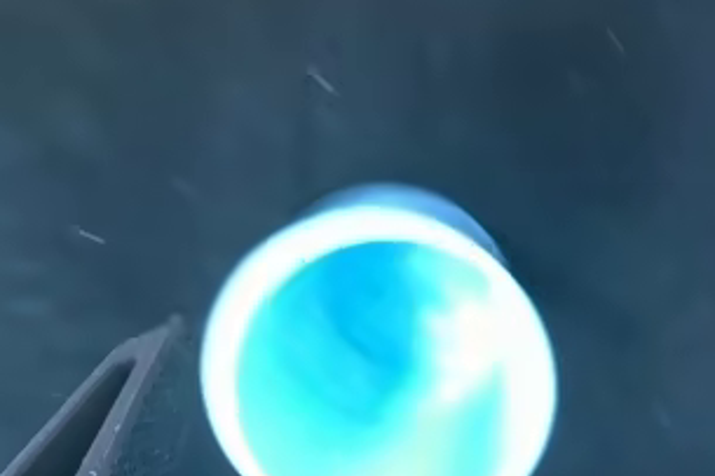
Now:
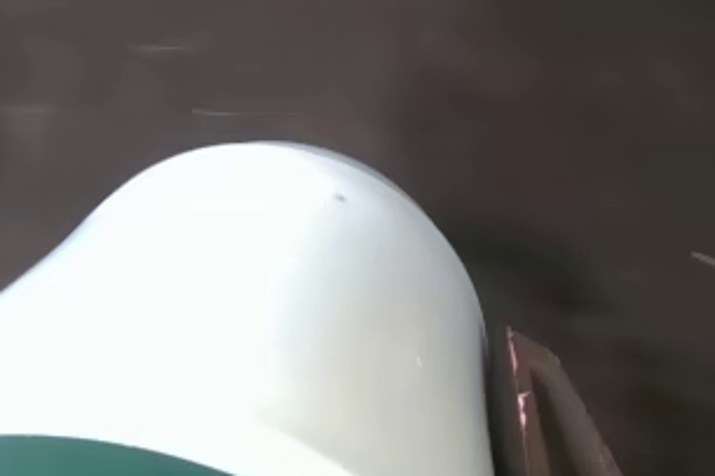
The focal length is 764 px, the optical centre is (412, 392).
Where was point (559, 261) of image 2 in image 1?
out of view
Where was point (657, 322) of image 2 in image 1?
[63, 284]
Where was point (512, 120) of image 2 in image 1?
out of view
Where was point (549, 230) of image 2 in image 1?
out of view
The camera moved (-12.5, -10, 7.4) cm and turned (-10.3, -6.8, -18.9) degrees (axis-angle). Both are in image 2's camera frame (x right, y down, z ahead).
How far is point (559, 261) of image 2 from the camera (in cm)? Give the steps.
Match in image 1: out of view, so can't triangulate
Estimated depth ~ 18.8 cm
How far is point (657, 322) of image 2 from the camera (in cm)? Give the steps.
Match in image 1: (63, 284)
Lens distortion: small
Without the rotation = (63, 284) rotated by (10.3, 6.8, 18.9) degrees = (226, 53)
Shift in x = 226 - 657 = -431 px
Pixels from centre = 226 - 412 = -186 px
Depth = (focal length * move right - pixels from centre * move ahead) / shift = (764 * (-12.5) - (-186) * 7.4) / (-431) = (-9550 - (-1376.4)) / (-431) = -8173.6 / (-431) = 19.0 cm
